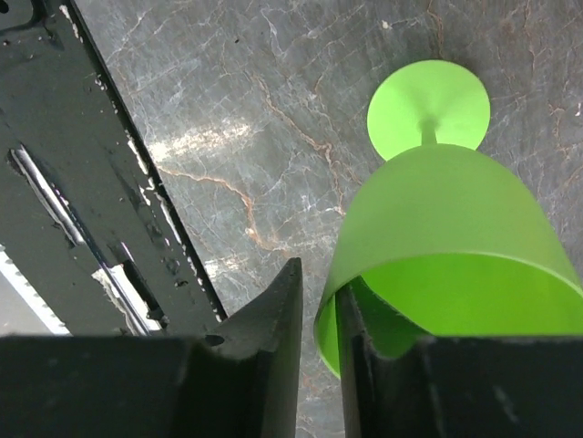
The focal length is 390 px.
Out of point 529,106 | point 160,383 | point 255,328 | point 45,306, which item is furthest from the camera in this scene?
point 45,306

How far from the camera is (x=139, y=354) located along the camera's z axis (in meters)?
0.035

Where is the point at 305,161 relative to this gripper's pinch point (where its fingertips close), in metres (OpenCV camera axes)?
(-0.001, -0.056, 0.115)

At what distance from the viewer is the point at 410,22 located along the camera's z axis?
223 mm

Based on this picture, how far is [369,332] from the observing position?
3.05 inches

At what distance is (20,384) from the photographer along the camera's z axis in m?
0.034

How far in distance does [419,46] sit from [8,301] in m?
0.337

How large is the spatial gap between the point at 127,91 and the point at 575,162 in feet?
1.016

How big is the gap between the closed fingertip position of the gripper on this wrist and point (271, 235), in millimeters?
147

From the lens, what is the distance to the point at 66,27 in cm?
21.8

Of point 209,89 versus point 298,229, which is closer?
point 209,89

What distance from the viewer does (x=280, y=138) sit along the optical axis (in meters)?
0.256

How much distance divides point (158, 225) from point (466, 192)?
0.737 ft

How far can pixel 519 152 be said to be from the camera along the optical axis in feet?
0.881

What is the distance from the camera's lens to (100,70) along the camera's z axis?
0.764 ft

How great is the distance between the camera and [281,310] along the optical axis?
9.3 cm

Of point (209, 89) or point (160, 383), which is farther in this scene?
point (209, 89)

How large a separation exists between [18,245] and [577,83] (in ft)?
1.278

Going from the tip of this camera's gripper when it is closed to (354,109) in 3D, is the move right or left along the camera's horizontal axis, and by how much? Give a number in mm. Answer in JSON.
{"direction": "right", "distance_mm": 30}

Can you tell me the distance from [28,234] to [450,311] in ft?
0.884

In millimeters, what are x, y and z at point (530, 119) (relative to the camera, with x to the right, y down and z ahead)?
(164, -68, 256)

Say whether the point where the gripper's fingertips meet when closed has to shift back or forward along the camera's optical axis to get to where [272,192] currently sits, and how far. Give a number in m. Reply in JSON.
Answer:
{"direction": "forward", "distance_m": 0.126}

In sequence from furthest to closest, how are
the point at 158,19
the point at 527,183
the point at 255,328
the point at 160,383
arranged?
the point at 527,183
the point at 158,19
the point at 255,328
the point at 160,383

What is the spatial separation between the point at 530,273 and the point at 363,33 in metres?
0.163

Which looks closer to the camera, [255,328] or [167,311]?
[255,328]

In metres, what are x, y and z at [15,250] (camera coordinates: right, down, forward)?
(-0.187, 0.021, 0.281)

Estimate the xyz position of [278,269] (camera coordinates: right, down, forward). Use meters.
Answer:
(-0.010, 0.039, 0.310)
